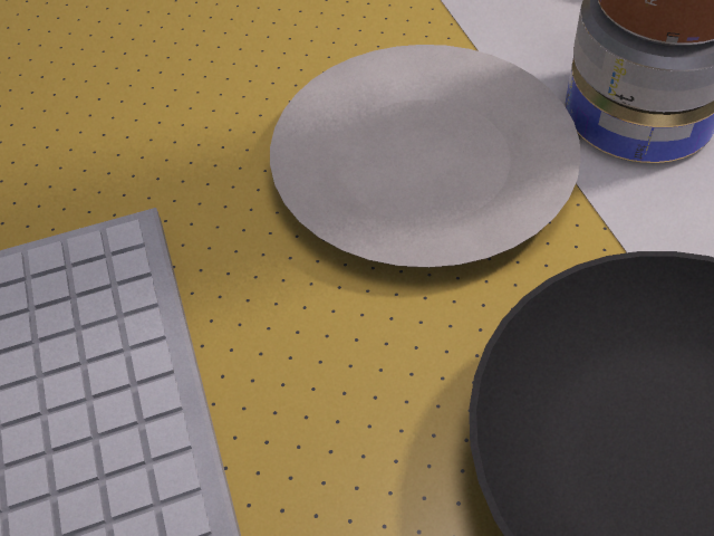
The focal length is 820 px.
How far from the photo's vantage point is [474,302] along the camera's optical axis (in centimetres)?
39.7

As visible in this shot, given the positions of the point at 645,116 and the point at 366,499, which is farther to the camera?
the point at 645,116

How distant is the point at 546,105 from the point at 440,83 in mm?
64

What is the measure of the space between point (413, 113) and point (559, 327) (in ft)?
0.55

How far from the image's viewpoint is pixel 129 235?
0.41 metres

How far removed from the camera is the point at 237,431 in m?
0.36

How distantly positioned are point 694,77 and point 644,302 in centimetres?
11.6

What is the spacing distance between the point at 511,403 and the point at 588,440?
3.7 cm

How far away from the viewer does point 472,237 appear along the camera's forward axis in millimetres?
404

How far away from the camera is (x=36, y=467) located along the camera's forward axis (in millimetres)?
342

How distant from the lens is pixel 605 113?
1.395ft

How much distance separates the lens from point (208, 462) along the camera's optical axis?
341mm

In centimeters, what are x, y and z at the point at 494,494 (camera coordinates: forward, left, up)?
(30.5, -5.1, -8.4)

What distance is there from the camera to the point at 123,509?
1.077 feet

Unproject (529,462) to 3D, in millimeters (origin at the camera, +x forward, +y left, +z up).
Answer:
(333, -70, -79)

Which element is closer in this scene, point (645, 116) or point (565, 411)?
point (565, 411)

